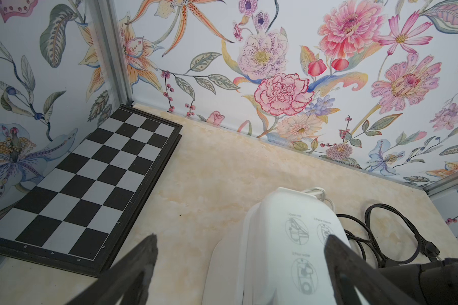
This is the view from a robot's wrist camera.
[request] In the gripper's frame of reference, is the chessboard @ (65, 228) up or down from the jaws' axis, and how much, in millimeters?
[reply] 131 mm down
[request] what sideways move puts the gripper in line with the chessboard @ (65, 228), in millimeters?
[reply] 269 mm left
